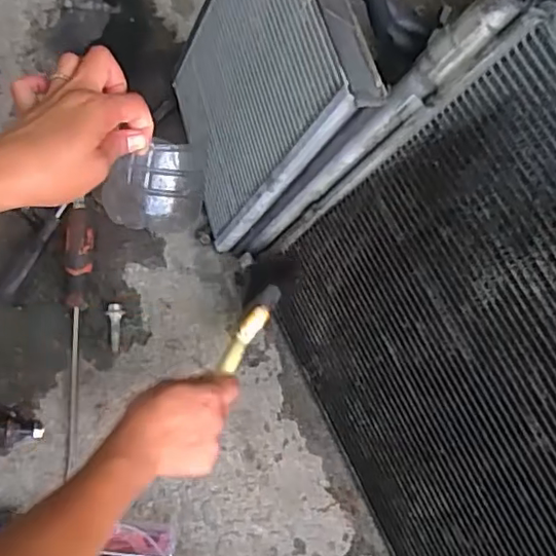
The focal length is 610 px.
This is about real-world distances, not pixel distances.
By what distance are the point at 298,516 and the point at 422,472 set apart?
0.138 meters

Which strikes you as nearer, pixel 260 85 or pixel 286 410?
pixel 260 85

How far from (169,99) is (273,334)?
33.3 cm

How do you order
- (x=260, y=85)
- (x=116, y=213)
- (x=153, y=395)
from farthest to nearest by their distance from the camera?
(x=260, y=85), (x=153, y=395), (x=116, y=213)

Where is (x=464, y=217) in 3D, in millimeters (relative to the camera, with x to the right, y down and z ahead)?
(141, -48, 521)

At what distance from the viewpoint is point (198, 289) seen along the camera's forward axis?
0.707 meters

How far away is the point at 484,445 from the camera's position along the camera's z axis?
0.549m

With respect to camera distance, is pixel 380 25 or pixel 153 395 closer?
pixel 153 395

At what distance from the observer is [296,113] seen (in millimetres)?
539

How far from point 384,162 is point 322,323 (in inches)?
7.24

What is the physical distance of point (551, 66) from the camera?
0.457 meters

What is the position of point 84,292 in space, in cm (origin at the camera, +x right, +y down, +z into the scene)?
(-21.9, 1.6, 66.3)

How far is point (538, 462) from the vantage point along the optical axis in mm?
515

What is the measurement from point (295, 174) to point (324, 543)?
0.375m

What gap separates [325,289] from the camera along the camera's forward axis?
25.51 inches

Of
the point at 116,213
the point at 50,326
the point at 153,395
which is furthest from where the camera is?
the point at 50,326

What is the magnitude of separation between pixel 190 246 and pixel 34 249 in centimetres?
18.1

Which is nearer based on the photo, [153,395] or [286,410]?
[153,395]

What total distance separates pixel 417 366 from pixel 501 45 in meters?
0.270

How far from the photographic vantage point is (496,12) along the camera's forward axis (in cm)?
46.7

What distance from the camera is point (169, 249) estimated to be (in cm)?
71.4

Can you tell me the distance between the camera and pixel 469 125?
50.1 cm

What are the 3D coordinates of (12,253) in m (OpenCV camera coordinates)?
(-0.310, -0.029, 0.673)
